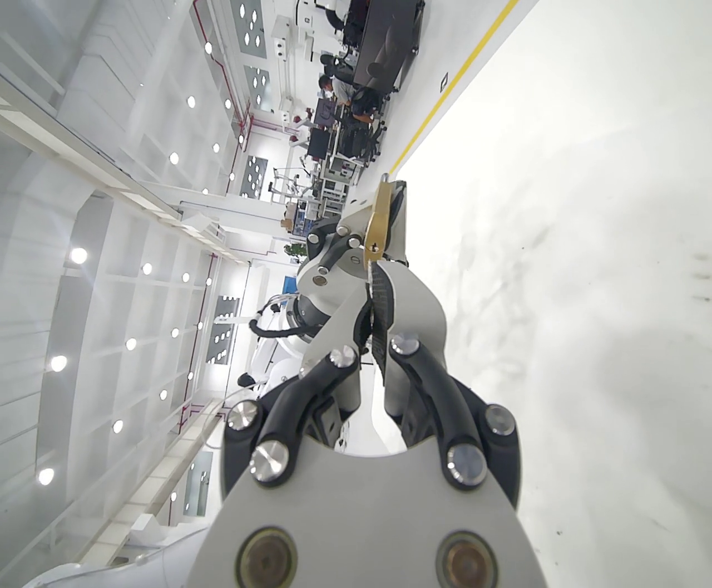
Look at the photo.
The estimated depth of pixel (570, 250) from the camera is 216 mm.
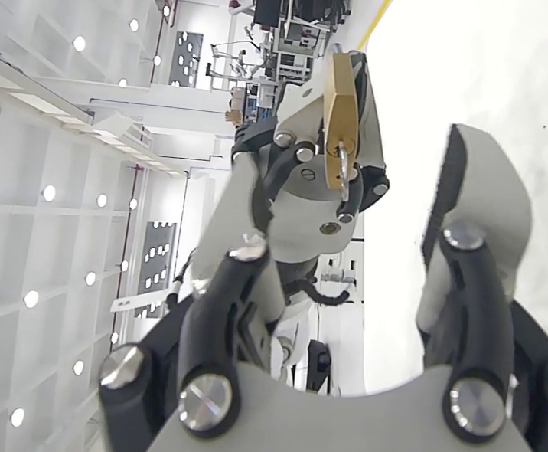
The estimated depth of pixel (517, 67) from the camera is 249 mm.
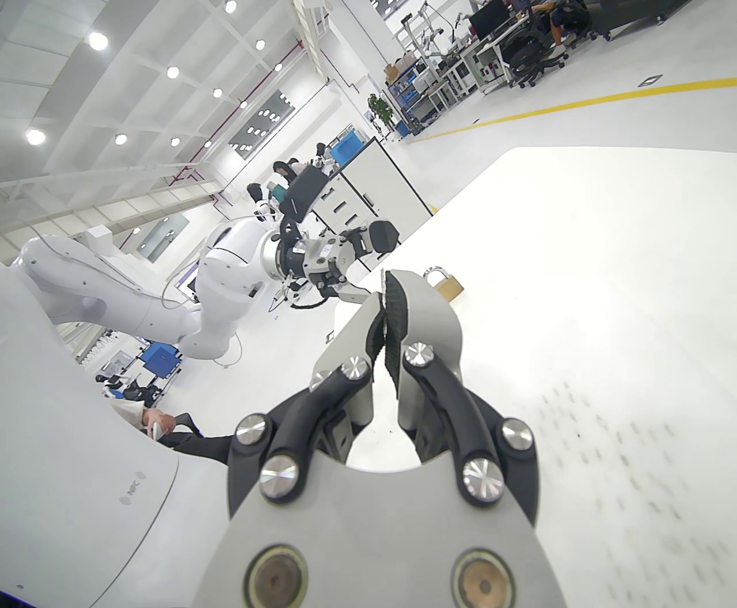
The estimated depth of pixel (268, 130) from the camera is 6299 mm.
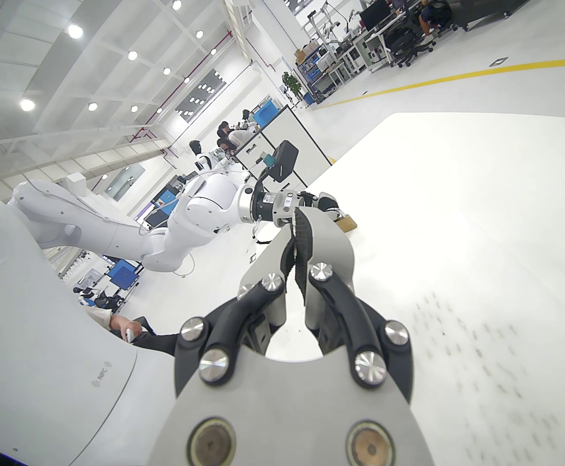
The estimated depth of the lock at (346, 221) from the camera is 412 mm.
